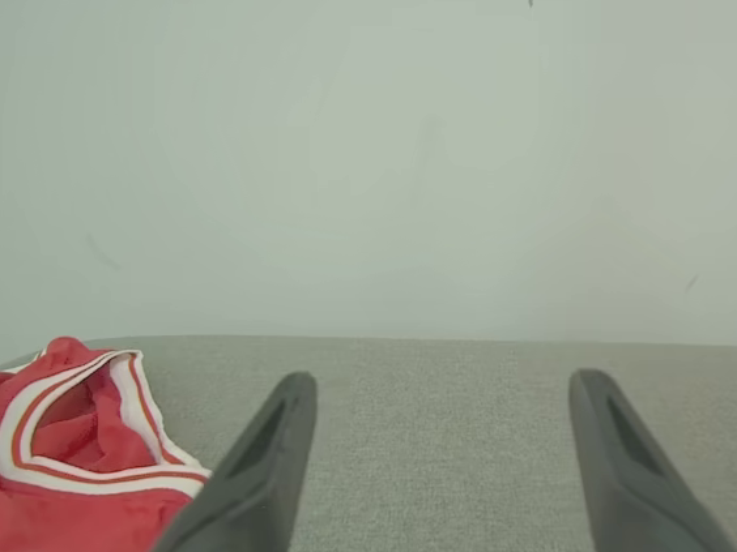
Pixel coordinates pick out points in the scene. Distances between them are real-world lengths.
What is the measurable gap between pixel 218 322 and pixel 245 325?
0.026 meters

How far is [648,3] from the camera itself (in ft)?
1.803

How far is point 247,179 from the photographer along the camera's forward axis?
618 mm

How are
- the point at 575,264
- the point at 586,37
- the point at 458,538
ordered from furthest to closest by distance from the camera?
the point at 575,264
the point at 586,37
the point at 458,538

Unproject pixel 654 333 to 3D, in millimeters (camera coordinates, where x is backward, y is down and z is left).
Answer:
(-626, 57, -296)

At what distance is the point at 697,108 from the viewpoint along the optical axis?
0.568m

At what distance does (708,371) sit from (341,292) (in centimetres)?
35.1

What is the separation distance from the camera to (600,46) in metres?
0.562

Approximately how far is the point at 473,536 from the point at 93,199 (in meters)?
0.514

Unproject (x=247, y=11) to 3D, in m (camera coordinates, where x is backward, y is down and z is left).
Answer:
(-0.581, -0.221, 0.099)

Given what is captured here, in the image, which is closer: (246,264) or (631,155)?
(631,155)

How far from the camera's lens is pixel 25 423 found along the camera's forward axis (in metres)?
0.328

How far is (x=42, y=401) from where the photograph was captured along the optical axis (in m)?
0.350

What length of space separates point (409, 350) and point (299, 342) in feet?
0.285

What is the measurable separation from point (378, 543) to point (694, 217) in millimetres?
484

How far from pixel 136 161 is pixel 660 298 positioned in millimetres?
520

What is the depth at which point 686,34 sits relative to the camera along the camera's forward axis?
21.77 inches

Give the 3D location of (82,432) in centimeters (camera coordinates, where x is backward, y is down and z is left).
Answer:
(-34.2, 8.4, 15.1)

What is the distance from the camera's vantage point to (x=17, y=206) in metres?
0.644

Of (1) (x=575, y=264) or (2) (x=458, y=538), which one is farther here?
(1) (x=575, y=264)

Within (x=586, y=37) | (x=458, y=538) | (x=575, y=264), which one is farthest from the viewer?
(x=575, y=264)

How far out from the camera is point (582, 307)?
0.625 metres

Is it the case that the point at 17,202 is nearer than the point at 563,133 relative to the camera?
No
